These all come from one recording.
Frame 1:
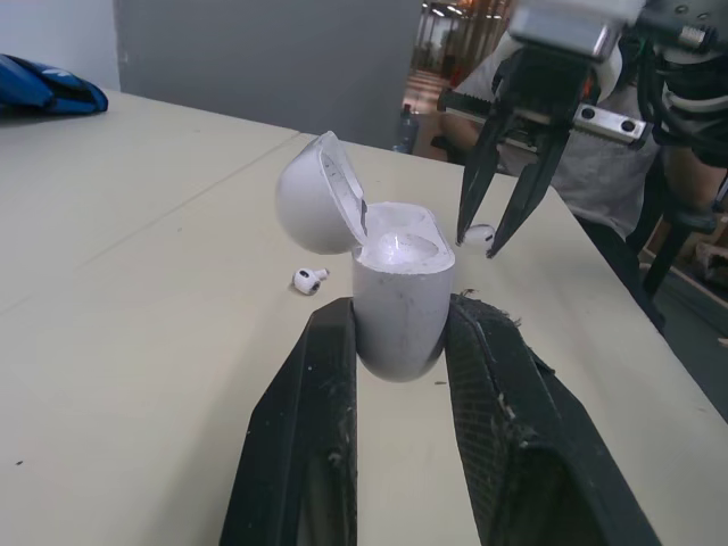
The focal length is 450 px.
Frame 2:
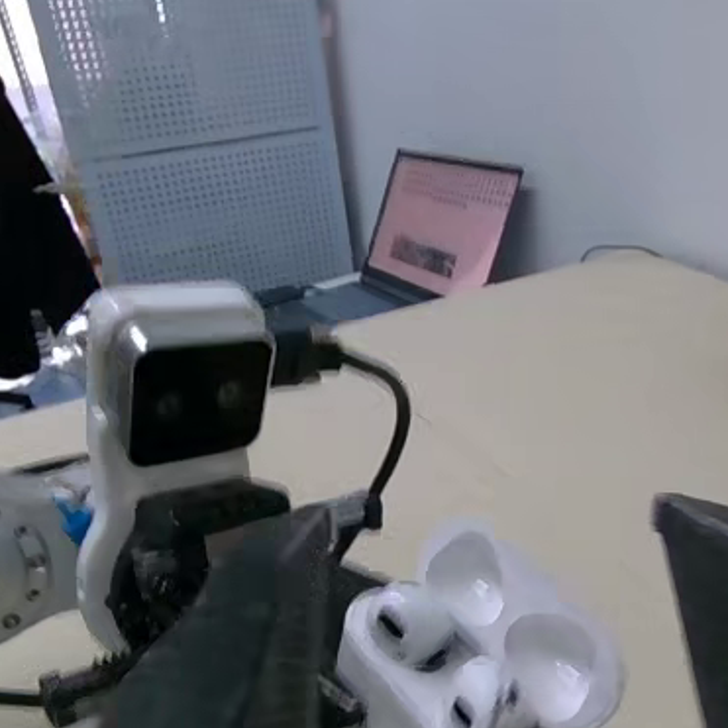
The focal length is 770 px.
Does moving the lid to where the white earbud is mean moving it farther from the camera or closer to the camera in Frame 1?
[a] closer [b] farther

[b]

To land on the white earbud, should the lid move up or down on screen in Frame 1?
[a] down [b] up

[a]

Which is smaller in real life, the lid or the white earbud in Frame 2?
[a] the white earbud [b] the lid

[a]

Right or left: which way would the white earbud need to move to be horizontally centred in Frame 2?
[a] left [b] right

[a]

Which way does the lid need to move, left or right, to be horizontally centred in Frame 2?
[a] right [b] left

[b]

